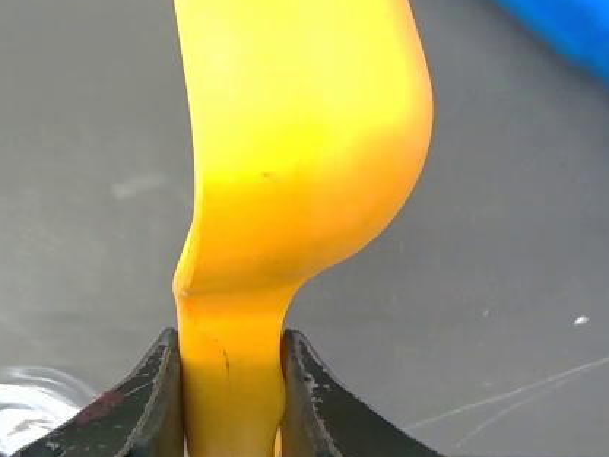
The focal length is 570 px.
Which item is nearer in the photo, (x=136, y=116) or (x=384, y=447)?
(x=384, y=447)

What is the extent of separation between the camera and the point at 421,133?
9.2 cm

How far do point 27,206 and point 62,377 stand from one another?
0.083 m

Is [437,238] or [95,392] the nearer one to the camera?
[95,392]

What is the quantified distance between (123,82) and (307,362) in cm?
19.6

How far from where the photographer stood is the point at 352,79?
3.30 inches

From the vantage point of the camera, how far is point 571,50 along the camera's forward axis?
279 millimetres

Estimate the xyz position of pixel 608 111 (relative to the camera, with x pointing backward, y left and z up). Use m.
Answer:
(-0.306, -0.153, 0.058)

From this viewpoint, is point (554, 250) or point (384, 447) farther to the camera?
point (554, 250)

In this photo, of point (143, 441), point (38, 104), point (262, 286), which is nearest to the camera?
point (143, 441)

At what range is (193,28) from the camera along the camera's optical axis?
8.3 centimetres

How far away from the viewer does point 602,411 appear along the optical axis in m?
0.305

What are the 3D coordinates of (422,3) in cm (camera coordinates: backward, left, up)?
(-29.1, -5.7, 10.9)

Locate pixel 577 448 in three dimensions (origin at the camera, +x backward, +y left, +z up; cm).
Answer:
(-30.3, -14.2, -11.5)

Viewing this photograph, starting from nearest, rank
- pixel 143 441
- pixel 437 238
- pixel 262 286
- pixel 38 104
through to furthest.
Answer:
pixel 143 441 → pixel 262 286 → pixel 38 104 → pixel 437 238

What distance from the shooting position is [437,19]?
0.292 m

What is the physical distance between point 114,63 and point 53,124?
0.041 meters

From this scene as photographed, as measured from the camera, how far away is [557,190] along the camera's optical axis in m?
0.301

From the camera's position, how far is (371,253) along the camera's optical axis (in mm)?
285

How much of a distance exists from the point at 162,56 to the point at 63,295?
0.123m

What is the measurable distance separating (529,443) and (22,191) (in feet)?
0.926

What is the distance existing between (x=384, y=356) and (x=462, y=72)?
0.477ft

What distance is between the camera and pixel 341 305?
0.283 m
